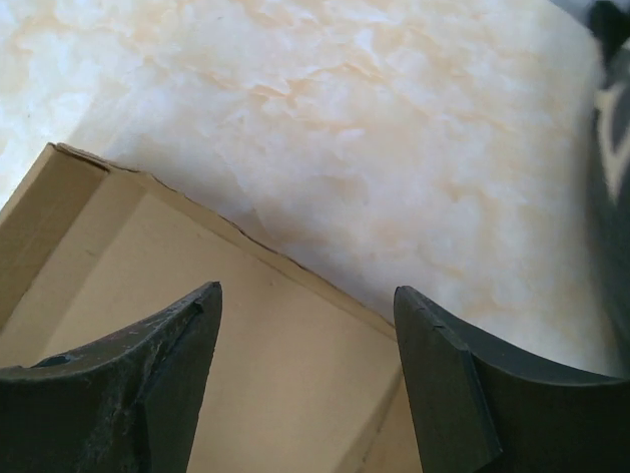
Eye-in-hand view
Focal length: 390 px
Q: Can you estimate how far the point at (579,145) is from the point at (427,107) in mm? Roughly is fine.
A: 119 mm.
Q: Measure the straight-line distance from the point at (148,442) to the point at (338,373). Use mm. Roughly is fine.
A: 203 mm.
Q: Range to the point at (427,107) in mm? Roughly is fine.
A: 274 mm.
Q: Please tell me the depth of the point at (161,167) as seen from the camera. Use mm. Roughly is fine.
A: 257 mm.
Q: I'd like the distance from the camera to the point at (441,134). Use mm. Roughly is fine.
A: 275 mm.
